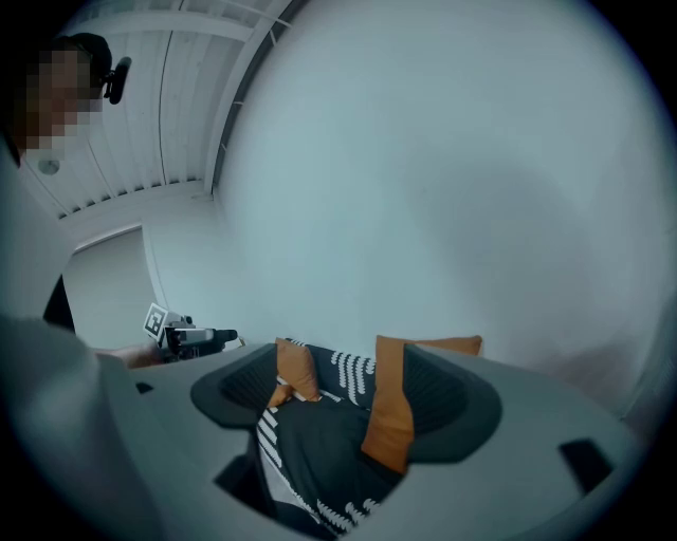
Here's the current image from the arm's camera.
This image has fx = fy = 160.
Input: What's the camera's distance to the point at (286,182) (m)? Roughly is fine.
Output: Looks like 0.77 m.
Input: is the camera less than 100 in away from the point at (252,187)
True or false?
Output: true
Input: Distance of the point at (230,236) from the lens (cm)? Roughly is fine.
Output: Looks like 169 cm.
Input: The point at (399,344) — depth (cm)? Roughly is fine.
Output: Roughly 52 cm from the viewpoint.
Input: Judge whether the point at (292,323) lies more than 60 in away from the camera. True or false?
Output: false
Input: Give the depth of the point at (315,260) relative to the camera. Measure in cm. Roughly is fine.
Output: 77 cm.
